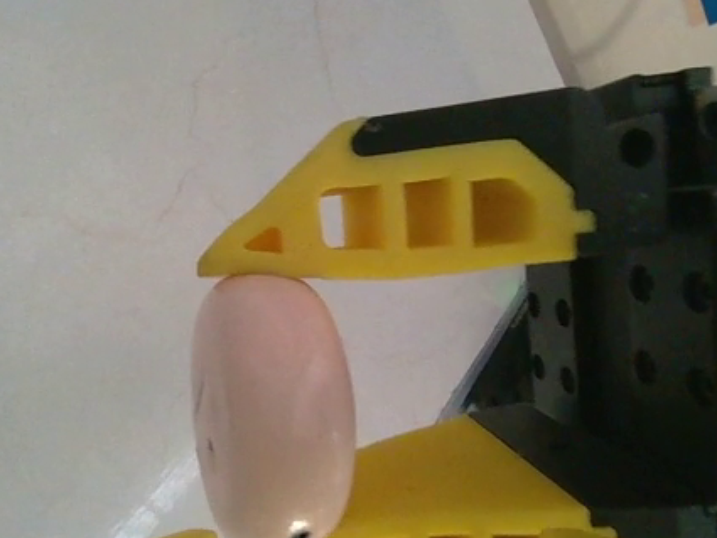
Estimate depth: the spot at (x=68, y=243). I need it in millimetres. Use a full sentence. The z-distance from the camera to the spot at (x=68, y=243) is 300 millimetres.
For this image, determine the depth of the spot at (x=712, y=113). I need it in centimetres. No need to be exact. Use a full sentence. In camera coordinates, the spot at (x=712, y=113) has a depth of 12 centimetres.
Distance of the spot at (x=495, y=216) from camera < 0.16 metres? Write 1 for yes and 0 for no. 1
